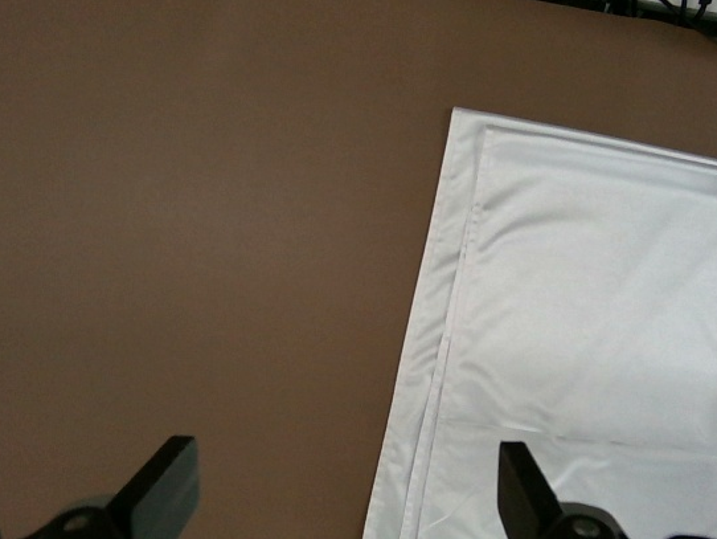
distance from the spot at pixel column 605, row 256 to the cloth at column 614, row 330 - 9.0cm
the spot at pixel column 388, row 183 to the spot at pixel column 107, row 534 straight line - 54.6cm
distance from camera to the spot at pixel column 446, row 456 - 60.4cm
